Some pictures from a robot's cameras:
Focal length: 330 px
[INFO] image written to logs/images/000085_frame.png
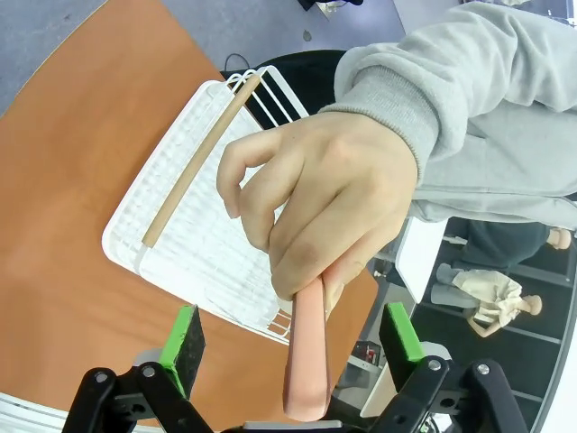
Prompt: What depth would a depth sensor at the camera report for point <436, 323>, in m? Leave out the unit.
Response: 4.42

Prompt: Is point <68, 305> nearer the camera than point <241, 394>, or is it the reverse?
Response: point <68, 305>

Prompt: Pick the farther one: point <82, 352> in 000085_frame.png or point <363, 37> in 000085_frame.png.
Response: point <363, 37> in 000085_frame.png

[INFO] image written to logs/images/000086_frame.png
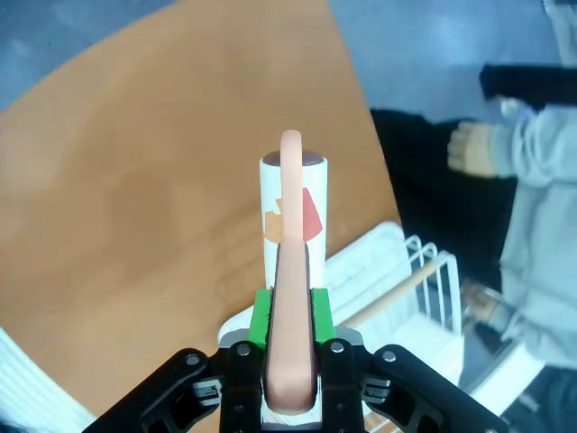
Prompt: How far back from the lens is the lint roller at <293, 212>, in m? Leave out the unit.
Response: 0.16

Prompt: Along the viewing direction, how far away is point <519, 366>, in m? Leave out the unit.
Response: 0.96

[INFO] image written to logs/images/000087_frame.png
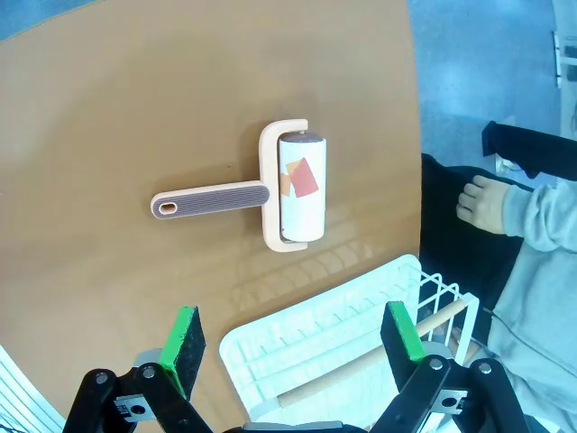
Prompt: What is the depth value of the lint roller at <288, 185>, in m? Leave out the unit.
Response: 0.30

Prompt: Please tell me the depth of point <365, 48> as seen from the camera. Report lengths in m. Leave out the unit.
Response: 0.32

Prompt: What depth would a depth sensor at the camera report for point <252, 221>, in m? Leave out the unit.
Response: 0.34

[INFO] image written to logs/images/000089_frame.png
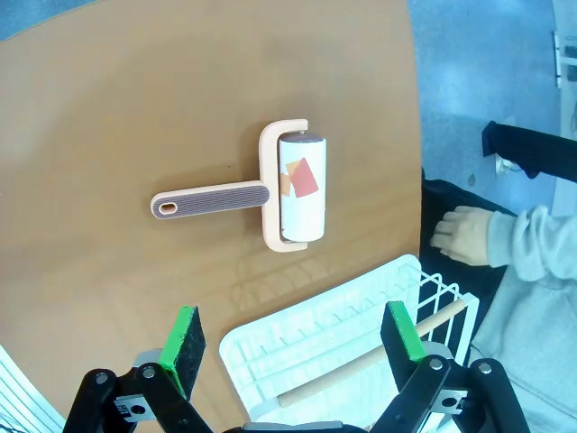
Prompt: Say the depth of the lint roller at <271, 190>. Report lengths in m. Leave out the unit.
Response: 0.31

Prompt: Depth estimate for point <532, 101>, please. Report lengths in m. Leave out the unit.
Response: 1.69

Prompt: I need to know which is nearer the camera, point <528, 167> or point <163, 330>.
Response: point <163, 330>

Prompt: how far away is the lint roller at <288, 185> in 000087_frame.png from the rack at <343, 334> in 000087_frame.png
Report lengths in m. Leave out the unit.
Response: 0.27

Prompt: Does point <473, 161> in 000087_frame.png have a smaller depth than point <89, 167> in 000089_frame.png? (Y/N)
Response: N

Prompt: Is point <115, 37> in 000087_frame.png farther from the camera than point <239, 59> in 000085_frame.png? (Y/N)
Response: N

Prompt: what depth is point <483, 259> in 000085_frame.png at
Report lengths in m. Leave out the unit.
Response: 2.09

